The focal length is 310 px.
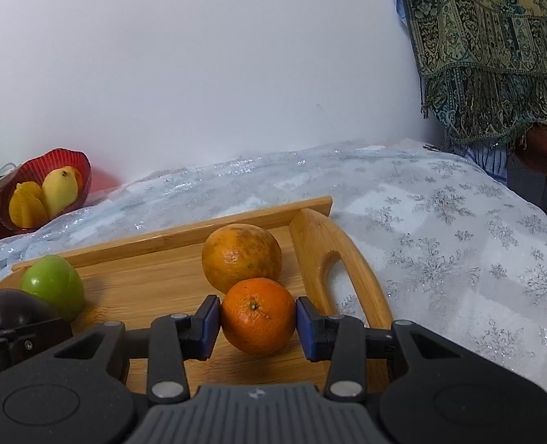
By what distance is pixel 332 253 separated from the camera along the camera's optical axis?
0.666 ft

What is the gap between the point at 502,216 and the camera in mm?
257

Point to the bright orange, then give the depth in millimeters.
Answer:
[258,315], 127 millimeters

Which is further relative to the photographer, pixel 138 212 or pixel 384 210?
pixel 138 212

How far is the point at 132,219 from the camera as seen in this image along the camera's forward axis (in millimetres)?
391

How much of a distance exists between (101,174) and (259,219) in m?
0.527

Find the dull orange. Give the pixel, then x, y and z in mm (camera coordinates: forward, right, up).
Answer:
(241, 256), at (185, -19, -21)

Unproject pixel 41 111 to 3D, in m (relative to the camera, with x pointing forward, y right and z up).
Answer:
(0.528, -0.539, 0.264)

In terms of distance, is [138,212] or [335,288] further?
[138,212]

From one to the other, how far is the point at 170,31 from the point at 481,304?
0.642 m

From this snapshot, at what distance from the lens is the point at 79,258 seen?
27.7 cm

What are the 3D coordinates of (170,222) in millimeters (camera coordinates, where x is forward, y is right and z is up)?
(361, -127, 0)

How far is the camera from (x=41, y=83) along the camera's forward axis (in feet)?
1.629

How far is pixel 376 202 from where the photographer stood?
1.037 ft

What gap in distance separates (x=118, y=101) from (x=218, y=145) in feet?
0.789

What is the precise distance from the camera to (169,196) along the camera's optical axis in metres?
0.439

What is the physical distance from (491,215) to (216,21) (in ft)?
1.834

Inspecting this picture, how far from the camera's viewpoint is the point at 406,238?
0.252 meters

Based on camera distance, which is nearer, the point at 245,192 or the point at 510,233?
the point at 510,233
